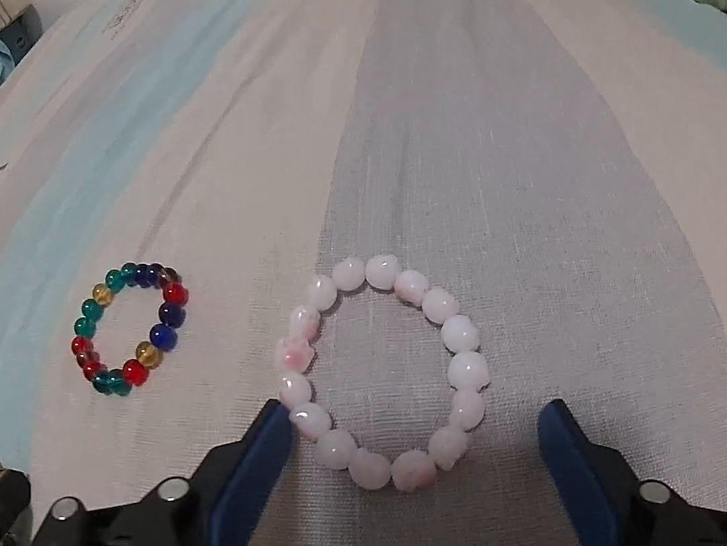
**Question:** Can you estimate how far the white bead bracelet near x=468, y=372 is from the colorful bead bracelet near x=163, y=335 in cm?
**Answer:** 11.4

